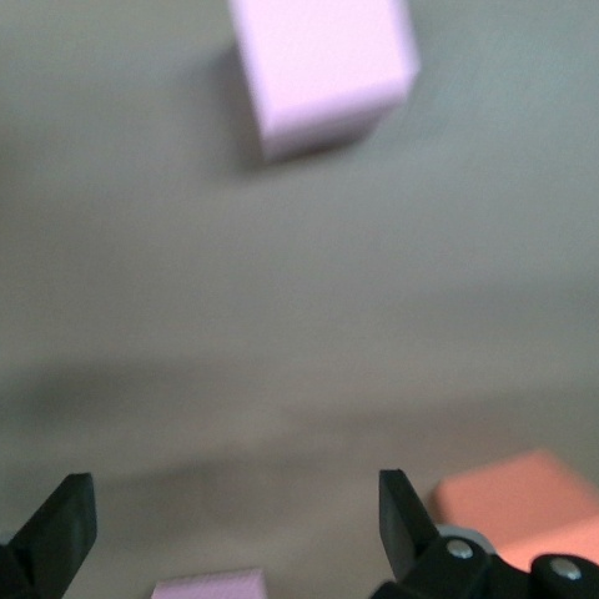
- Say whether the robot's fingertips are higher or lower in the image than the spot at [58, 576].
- Higher
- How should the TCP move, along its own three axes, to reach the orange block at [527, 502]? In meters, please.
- 0.137 meters to the right, 0.047 meters down, 0.065 meters forward
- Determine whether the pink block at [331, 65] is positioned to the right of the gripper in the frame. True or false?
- True
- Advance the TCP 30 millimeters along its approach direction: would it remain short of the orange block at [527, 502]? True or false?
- True
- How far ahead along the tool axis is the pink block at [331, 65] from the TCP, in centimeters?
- 3.1 centimeters
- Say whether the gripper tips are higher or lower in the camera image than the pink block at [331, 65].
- Lower
